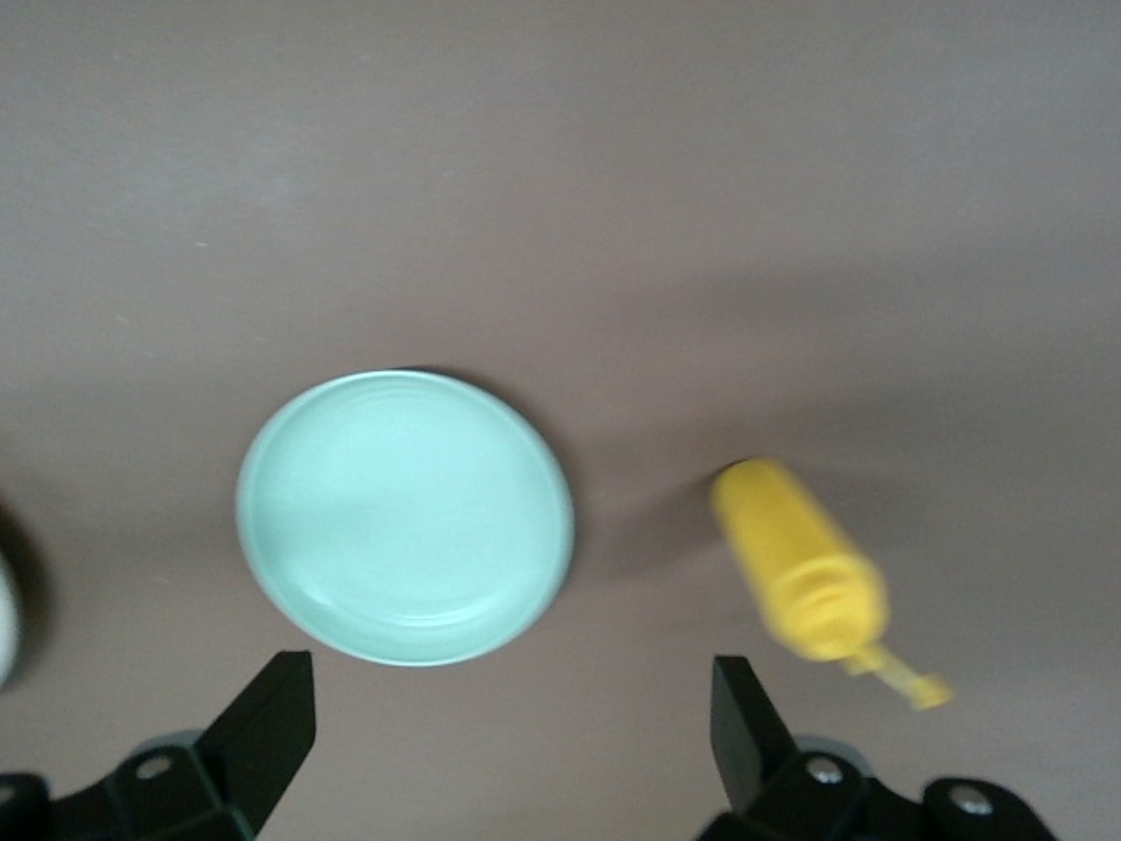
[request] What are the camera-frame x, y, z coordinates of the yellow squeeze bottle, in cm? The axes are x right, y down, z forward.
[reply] 11.0, 7.2, 29.1
